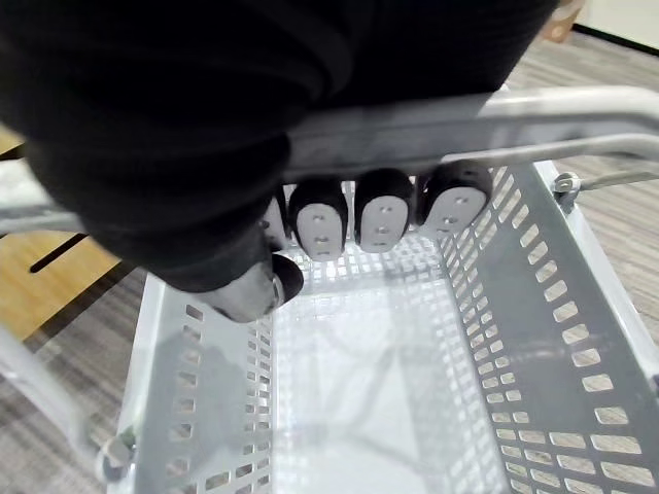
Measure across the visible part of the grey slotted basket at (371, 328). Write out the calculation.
Real size ≈ 23.7 cm
Endpoints: (138, 328), (643, 328)
Apparent size = 643 - 138 = 505 px
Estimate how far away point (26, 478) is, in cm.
53.2
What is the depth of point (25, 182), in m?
0.072
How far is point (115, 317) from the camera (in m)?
0.685
